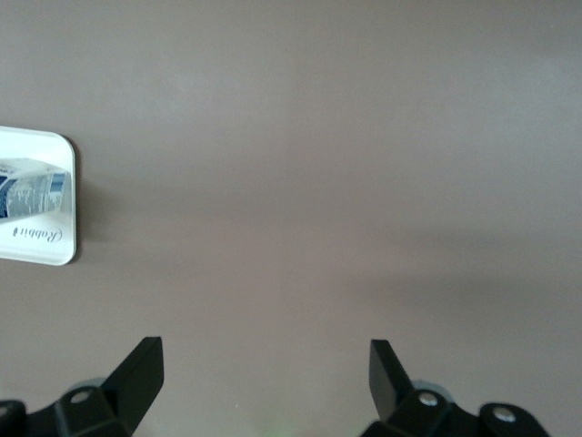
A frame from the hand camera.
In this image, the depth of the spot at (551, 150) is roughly 0.512 meters.
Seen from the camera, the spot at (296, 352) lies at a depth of 0.607 meters.
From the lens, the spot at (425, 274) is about 0.563 meters away.
